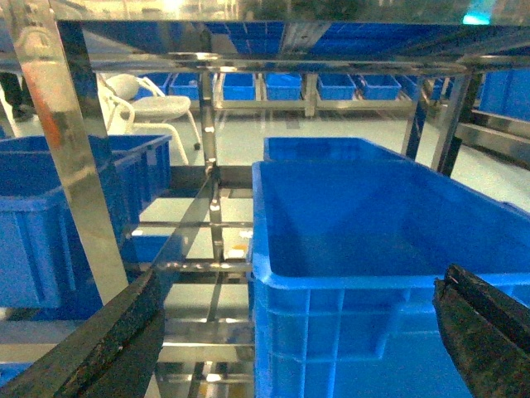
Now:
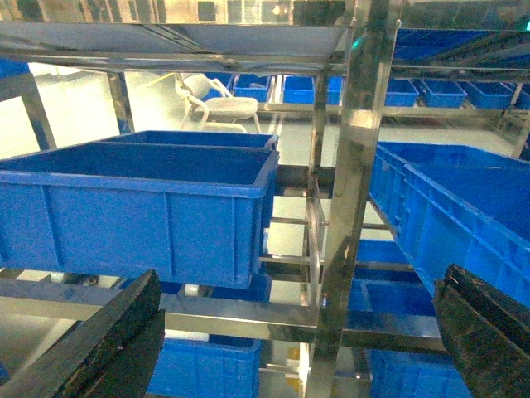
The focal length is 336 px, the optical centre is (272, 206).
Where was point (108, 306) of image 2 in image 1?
on the gripper
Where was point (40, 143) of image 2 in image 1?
out of view
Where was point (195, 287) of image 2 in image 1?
[3, 310]
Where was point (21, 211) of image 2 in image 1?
out of view
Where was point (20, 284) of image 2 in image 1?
out of view
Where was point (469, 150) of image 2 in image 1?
[361, 143]
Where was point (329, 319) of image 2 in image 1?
hidden
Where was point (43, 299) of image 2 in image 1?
out of view
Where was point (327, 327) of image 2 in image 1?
hidden
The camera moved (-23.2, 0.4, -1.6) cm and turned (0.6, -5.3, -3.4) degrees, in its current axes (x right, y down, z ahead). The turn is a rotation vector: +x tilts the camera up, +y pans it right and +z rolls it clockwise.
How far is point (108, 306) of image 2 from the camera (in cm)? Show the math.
In image 1: it moves with the camera, so can't triangulate
Depth: about 7.9 cm
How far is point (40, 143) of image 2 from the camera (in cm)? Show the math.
In image 1: out of view, so can't triangulate
Depth: about 110.3 cm
